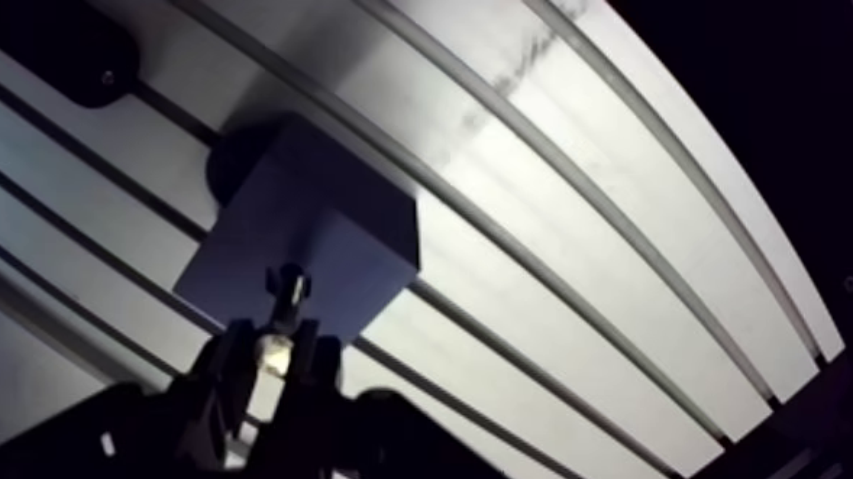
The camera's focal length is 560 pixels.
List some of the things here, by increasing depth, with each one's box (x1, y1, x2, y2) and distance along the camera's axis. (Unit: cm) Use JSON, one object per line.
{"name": "purple box", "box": [175, 116, 419, 343], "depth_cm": 19.9}
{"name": "black plastic part", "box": [266, 263, 311, 334], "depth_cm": 20.1}

